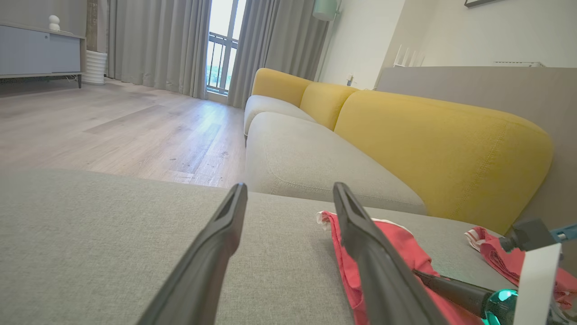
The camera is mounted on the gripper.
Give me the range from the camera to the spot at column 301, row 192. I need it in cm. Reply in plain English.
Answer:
From the viewpoint of this photo, the spot at column 301, row 192 is 58.5 cm away.
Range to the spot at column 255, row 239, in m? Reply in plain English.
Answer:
The range from the camera to the spot at column 255, row 239 is 0.275 m.
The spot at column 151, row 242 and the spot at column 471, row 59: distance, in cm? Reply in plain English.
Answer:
The segment joining the spot at column 151, row 242 and the spot at column 471, row 59 has a length of 184.8 cm.
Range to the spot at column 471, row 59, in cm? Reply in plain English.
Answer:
Along the camera's viewing axis, the spot at column 471, row 59 is 131.6 cm out.
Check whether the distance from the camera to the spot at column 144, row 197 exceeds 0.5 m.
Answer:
No.
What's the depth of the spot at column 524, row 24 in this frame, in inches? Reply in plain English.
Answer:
Along the camera's viewing axis, the spot at column 524, row 24 is 41.3 in out.
